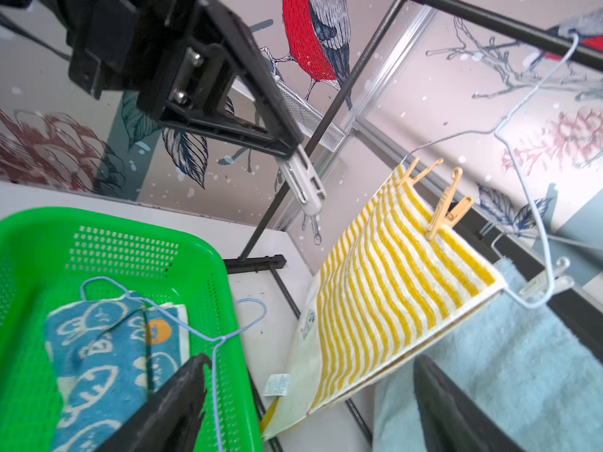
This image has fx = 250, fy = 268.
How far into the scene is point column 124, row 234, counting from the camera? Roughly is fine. 391 millimeters
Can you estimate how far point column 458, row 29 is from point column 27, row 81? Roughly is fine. 902 millimeters
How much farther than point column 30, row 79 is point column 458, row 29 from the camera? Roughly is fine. 192 millimeters
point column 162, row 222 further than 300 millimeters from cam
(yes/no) yes
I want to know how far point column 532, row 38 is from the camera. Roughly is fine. 283 millimeters
